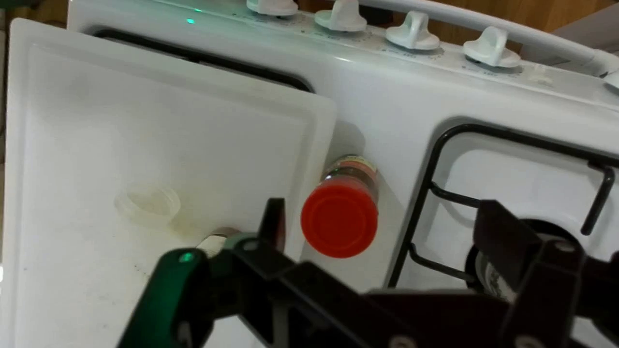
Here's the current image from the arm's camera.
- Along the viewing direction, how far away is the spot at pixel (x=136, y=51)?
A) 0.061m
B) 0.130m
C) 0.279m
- C) 0.279m
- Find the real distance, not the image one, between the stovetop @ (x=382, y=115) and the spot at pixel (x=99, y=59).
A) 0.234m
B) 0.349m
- A) 0.234m
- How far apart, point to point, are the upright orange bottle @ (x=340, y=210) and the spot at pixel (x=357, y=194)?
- 0.013m.
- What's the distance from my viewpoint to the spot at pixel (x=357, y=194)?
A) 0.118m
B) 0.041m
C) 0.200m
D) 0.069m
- C) 0.200m
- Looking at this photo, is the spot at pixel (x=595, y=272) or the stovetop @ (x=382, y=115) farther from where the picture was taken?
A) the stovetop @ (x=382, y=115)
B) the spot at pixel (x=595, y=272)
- A) the stovetop @ (x=382, y=115)
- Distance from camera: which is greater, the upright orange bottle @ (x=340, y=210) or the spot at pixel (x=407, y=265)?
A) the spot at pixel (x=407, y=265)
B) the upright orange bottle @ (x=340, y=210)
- A) the spot at pixel (x=407, y=265)
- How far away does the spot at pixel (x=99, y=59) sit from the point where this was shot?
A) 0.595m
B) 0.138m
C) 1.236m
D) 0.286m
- D) 0.286m
